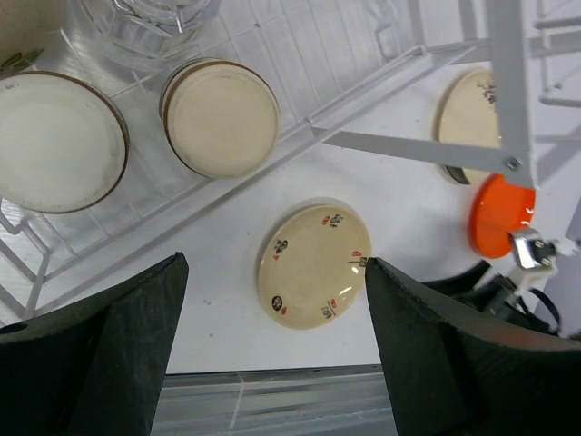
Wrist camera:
lateral delta fingertips to the rack near [310, 47]
Tell me briefly.
Answer:
For the rack near [310, 47]: 23 mm right.
The rack near [310, 47] — how far ahead of the fingertips along the approach axis? Tell me briefly.
Answer:
Estimated 275 mm.
